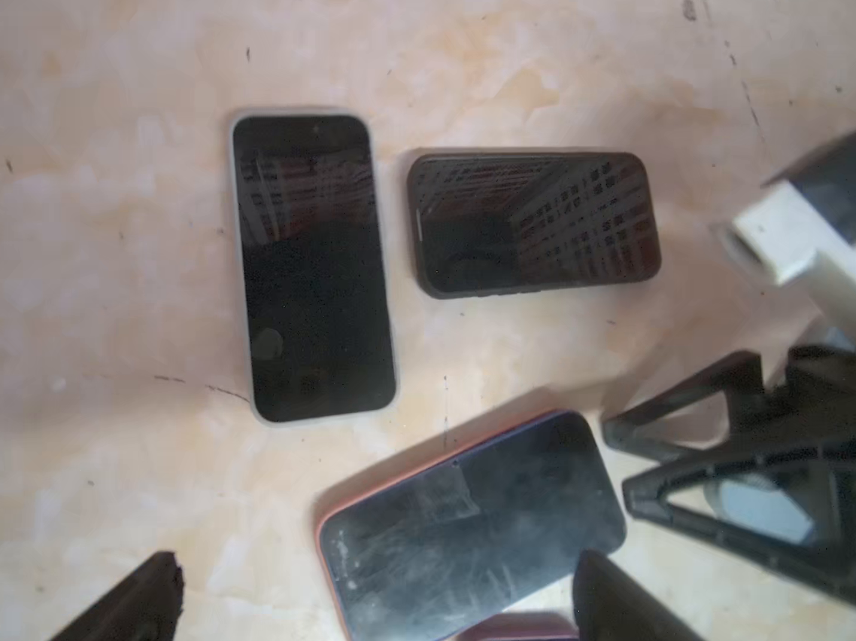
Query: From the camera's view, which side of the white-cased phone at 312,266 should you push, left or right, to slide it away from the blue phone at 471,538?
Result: Right.
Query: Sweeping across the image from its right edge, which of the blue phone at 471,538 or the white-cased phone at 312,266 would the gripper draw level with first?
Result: The blue phone.
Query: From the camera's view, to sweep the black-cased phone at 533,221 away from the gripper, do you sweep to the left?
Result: No.
